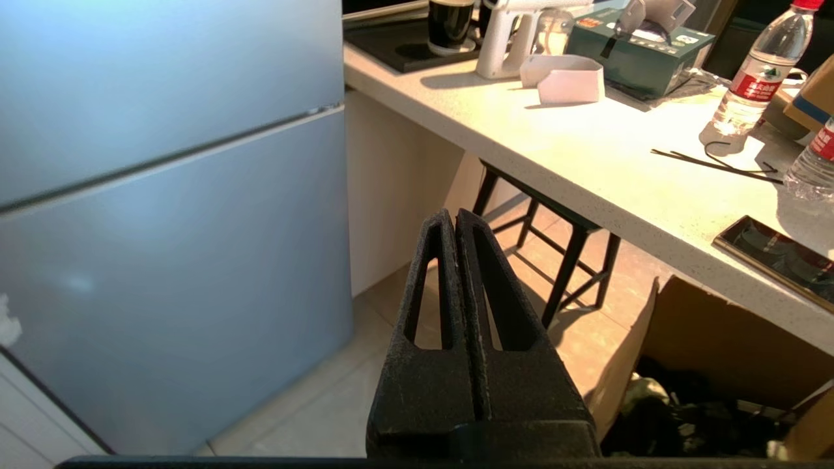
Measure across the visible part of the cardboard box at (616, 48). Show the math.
True size: about 23.2 cm
Edge pixels: (570, 36), (687, 68)
Size in the image = sqrt((687 - 570)^2 + (68 - 36)^2) = 121 px
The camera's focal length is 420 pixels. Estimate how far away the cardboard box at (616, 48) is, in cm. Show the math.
Distance = focal length * true size / size in the image = 420 * 23.2 / 121 = 80.5 cm
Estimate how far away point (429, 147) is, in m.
1.223
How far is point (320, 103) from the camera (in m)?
0.777
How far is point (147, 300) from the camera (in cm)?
72.7
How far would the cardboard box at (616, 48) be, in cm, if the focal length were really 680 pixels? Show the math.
Distance = focal length * true size / size in the image = 680 * 23.2 / 121 = 130.4 cm
